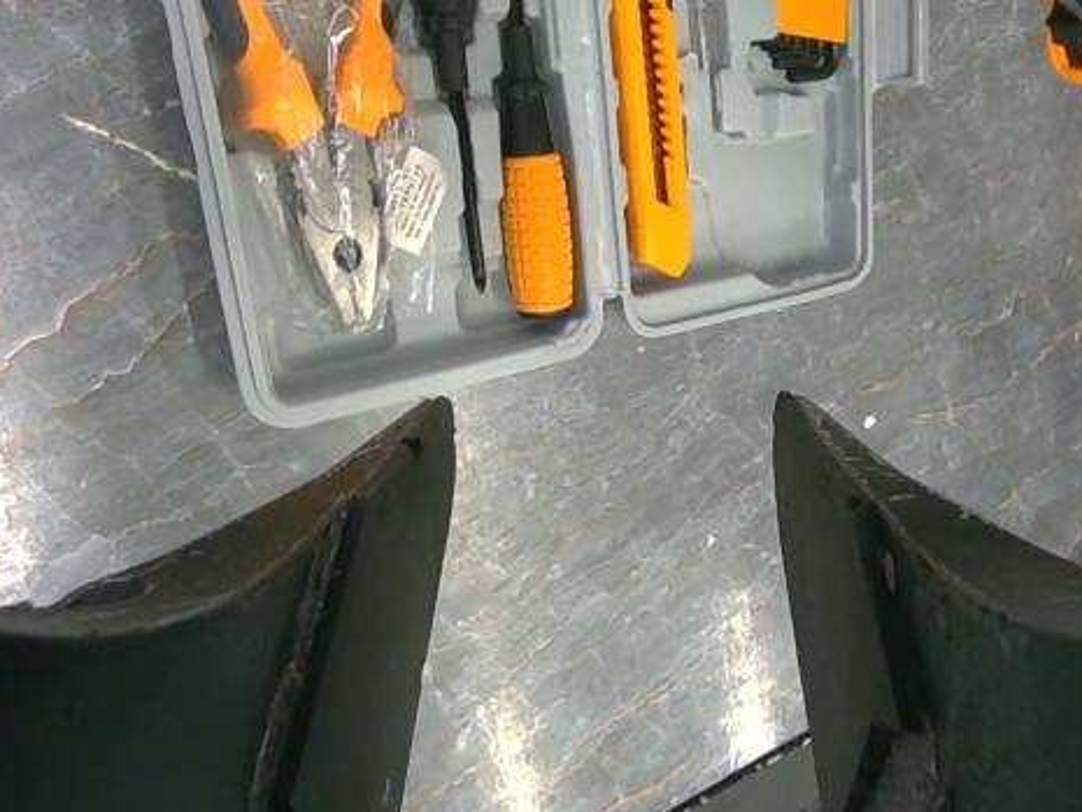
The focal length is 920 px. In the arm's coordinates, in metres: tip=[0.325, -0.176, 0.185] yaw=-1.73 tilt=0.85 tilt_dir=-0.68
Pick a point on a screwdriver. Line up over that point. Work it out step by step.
Screwdriver: at (534, 205)
Spot straight below the gripper: (370, 298)
Gap right in the image: about 0.052 m
Gap up in the image: about 0.028 m
Image right, in the arm's axes = (cos(yaw), sin(yaw)) = (cos(-1.73), sin(-1.73)) = (-0.159, -0.987)
Image up, in the arm's axes = (-sin(yaw), cos(yaw)) = (0.987, -0.159)
Move = gap right * image right + gap up * image up = 0.052 * (-0.159, -0.987) + 0.028 * (0.987, -0.159) = (0.019, -0.056) m
Target = tip + move = (0.325, -0.176) + (0.019, -0.056) = (0.344, -0.232) m
Length of the move = sqrt(0.019^2 + (-0.056)^2) = 0.059 m
Lined up already (within 0.02 m)? 0.059 >= 0.02, so no
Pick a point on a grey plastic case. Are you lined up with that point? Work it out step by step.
Grey plastic case: at (782, 180)
Spot straight below the gripper: (370, 298)
Gap right in the image: about 0.171 m
Gap up in the image: about 0.034 m
Image right, in the arm's axes = (cos(yaw), sin(yaw)) = (cos(-1.73), sin(-1.73)) = (-0.159, -0.987)
Image up, in the arm's axes = (-sin(yaw), cos(yaw)) = (0.987, -0.159)
Move = gap right * image right + gap up * image up = 0.171 * (-0.159, -0.987) + 0.034 * (0.987, -0.159) = (0.006, -0.174) m
Target = tip + move = (0.325, -0.176) + (0.006, -0.174) = (0.331, -0.350) m
Length of the move = sqrt(0.006^2 + (-0.174)^2) = 0.174 m
Lined up (within 0.02 m)? 0.174 >= 0.02, so no
